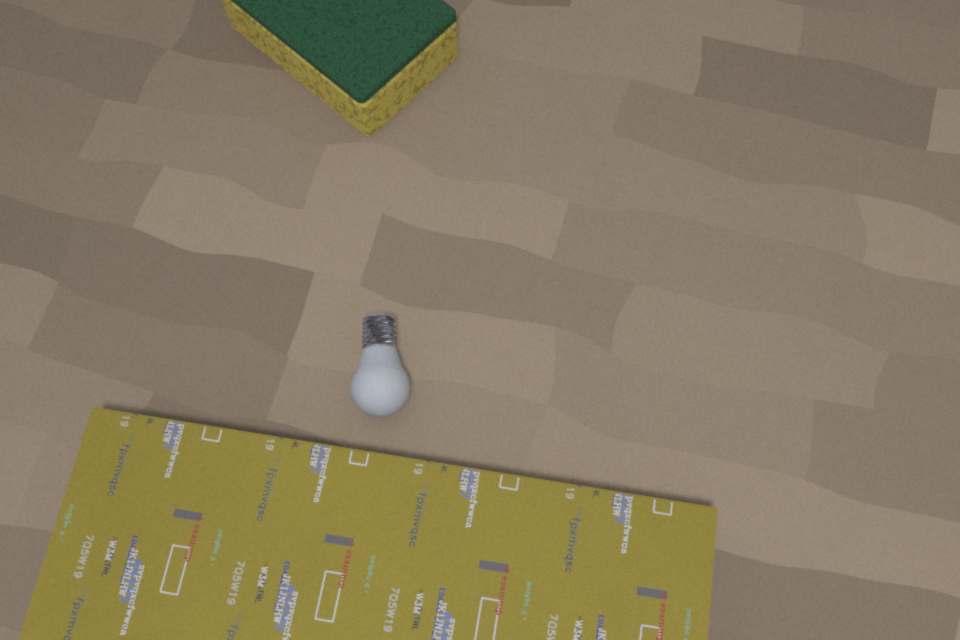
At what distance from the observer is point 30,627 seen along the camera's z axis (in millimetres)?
350

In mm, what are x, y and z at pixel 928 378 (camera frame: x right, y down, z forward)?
(181, 24, 406)

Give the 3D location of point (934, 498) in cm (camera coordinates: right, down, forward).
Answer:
(17.5, 6.9, 38.9)

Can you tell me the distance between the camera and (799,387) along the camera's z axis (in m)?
0.406

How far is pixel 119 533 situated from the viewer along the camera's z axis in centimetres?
36.1

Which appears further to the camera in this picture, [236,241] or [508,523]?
[236,241]

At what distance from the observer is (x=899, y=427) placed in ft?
1.309

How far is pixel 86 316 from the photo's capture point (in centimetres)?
42.1

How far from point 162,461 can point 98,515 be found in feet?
0.094

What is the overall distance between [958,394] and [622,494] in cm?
14.9

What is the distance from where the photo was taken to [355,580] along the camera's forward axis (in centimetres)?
35.4

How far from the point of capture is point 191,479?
368 millimetres

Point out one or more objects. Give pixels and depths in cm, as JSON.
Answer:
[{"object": "bulb", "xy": [380, 369], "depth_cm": 38.7}]

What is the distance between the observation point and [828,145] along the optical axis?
44.6cm

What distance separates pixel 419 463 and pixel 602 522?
69mm

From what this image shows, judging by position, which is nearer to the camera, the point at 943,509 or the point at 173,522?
the point at 173,522

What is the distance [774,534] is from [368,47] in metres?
0.258

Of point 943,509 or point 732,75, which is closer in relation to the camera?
point 943,509
